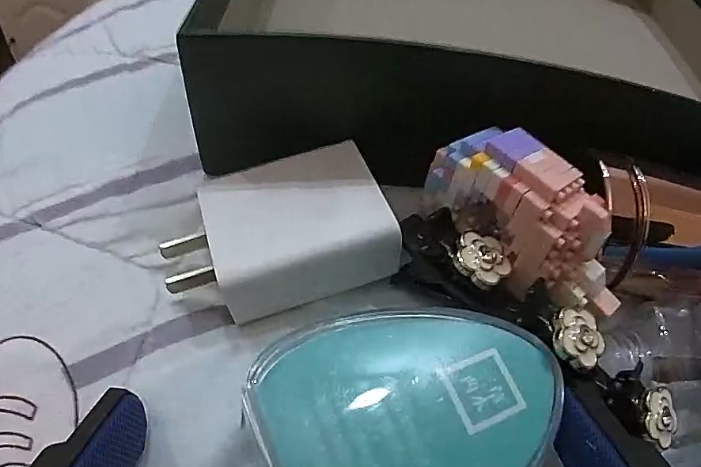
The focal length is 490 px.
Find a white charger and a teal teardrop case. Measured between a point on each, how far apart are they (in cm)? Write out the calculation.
White charger: at (299, 228), depth ~ 12.6 cm
Teal teardrop case: at (400, 431), depth ~ 8.8 cm
Difference in the image plane ~ 4.6 cm
Depth difference = 12.6 - 8.8 = 3.8 cm
Distance = sqrt(difference in the image plane**2 + depth difference**2) = sqrt(4.6**2 + 3.8**2) = 6.0 cm
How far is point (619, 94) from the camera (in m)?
0.12
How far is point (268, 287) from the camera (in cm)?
12.3
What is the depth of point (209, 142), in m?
0.15
